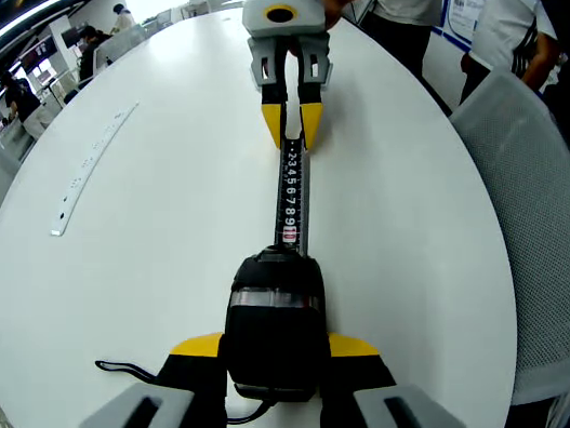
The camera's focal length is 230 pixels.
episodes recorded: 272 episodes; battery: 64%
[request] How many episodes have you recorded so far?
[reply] 272 episodes
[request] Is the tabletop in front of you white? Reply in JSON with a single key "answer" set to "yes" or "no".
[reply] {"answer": "yes"}
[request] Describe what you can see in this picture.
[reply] A black tape measure is held over a white table, its blade pulled out towards another yellow-tipped gripper, with a white ruler to the left and people in the background.
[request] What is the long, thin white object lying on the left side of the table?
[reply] A ruler
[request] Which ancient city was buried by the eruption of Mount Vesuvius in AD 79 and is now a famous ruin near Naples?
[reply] Pompeii
[request] what depth is the spot @ (91, 168) at
Report lengths in inches.
[reply] ~10.4 inches.
